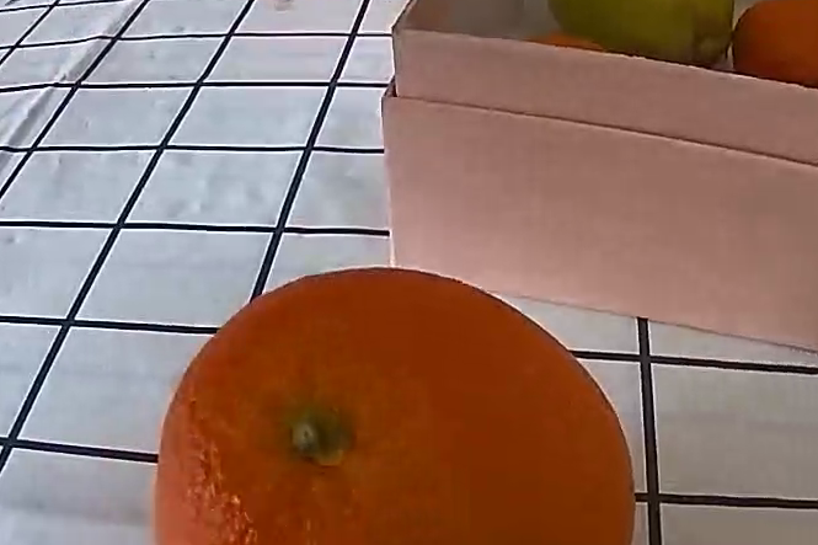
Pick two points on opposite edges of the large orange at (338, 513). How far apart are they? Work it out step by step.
True size: about 5.7 cm
Edges: (155, 513), (632, 513)
Size in pixels = 632 - 155 = 477 px
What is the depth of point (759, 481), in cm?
18.5
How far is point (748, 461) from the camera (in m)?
0.189
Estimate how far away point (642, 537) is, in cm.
17.7
